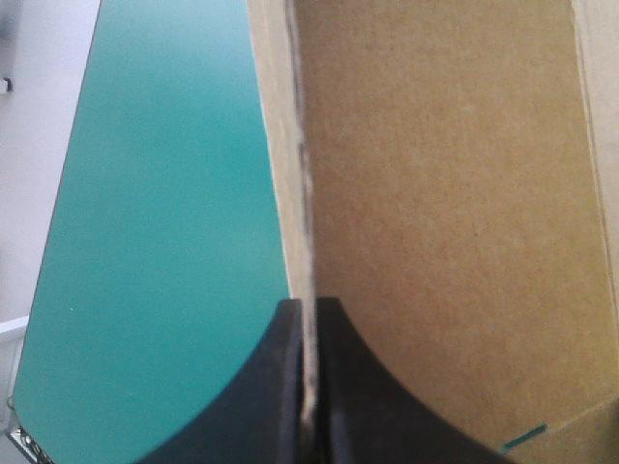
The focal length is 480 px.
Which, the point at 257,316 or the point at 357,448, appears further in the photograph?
the point at 257,316

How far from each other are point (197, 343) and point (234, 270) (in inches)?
3.06

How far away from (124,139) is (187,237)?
0.110 meters

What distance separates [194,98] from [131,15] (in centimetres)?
10.3

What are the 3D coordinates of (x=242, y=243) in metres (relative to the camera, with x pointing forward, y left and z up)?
(0.369, 0.049, -0.027)

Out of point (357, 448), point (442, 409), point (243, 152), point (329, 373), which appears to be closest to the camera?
point (357, 448)

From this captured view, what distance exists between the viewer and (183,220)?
399 millimetres

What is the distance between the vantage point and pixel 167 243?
41.0 centimetres

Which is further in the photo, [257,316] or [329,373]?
[257,316]

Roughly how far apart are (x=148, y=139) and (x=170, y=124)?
3.0cm

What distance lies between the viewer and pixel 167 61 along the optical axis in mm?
393

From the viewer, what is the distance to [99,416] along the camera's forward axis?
479 mm

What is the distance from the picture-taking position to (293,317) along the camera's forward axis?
104mm

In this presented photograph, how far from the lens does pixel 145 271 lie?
42.8 centimetres

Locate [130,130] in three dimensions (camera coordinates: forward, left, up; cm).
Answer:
(42.3, 15.4, 6.9)

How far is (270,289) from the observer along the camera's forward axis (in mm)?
359

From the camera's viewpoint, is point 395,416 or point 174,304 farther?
point 174,304

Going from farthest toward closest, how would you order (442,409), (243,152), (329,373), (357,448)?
(243,152) → (442,409) → (329,373) → (357,448)

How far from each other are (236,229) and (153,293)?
0.375 ft

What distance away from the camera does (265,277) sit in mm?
360

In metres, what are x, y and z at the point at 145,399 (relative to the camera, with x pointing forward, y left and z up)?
(0.440, 0.146, -0.175)

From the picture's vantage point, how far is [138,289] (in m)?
0.435
